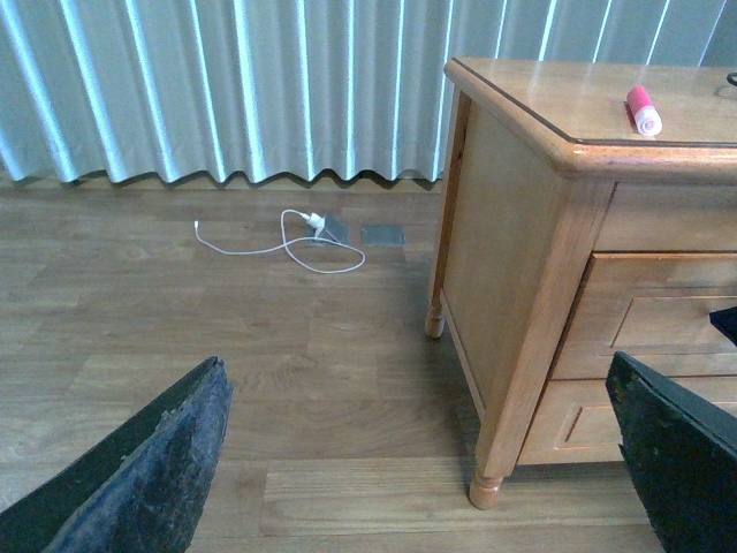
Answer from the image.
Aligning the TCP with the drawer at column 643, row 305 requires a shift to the right.
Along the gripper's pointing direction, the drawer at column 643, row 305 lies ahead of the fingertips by 0.276 metres.
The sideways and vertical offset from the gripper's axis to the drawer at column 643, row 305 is 0.246 metres right and 0.160 metres down.
